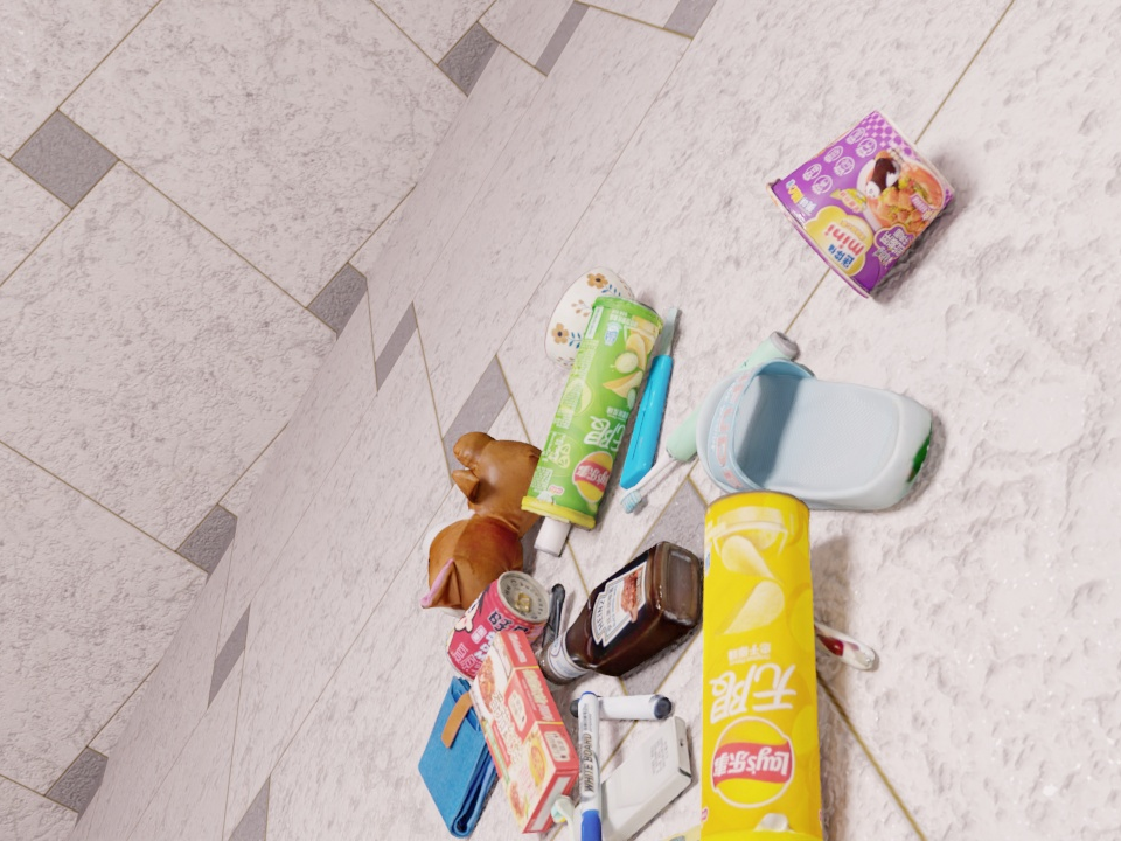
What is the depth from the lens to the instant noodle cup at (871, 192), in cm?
77.2
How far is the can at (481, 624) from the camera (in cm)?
100.2
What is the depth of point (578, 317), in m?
1.069
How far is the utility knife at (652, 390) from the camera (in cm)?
101.4
